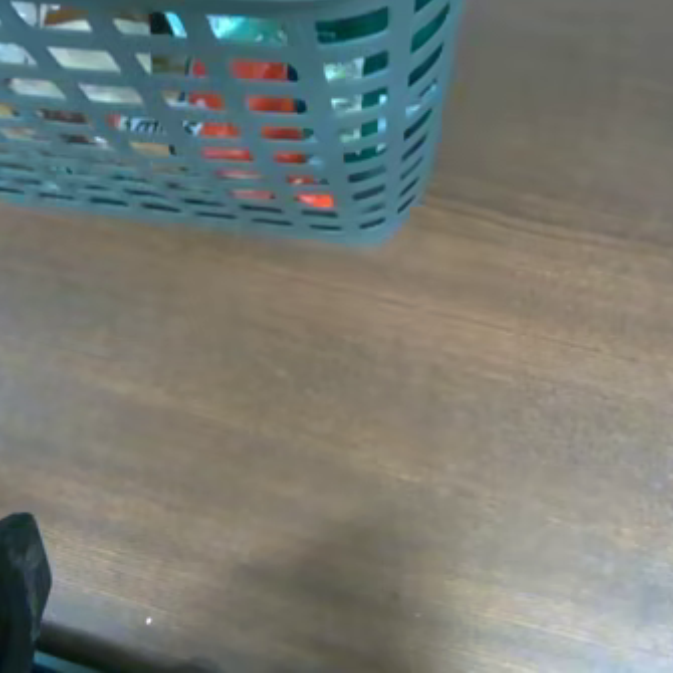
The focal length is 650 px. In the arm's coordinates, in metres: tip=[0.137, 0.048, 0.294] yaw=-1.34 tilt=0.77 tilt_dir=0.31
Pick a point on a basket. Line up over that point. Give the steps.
Basket: at (161, 89)
Where the gripper would land: (410, 543)
Gap right in the picture ~ -0.096 m
Gap up in the picture ~ 0.174 m
Picture right, in the arm's axes = (cos(yaw), sin(yaw)) = (cos(-1.34), sin(-1.34)) = (0.229, -0.973)
Picture up, in the arm's axes = (-sin(yaw), cos(yaw)) = (0.973, 0.229)
Move = gap right * picture right + gap up * picture up = -0.096 * (0.229, -0.973) + 0.174 * (0.973, 0.229) = (0.147, 0.133) m
Target = tip + move = (0.137, 0.048) + (0.147, 0.133) = (0.284, 0.181) m
Length of the move = sqrt(0.147**2 + 0.133**2) = 0.198 m
Lined up before moving (within 0.02 m)? 0.198 >= 0.02, so no
